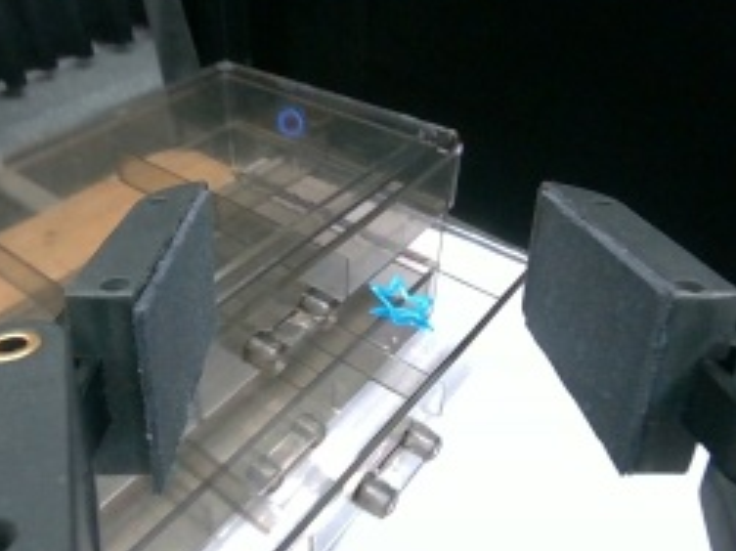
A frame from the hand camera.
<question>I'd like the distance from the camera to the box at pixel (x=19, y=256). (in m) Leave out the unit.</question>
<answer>0.244</answer>
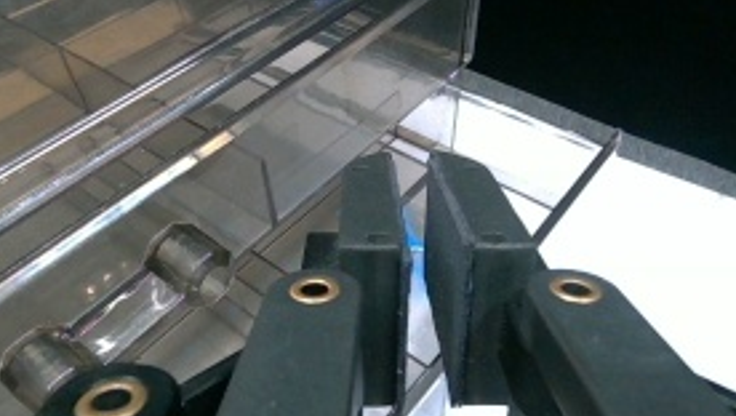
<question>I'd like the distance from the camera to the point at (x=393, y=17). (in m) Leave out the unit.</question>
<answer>0.126</answer>
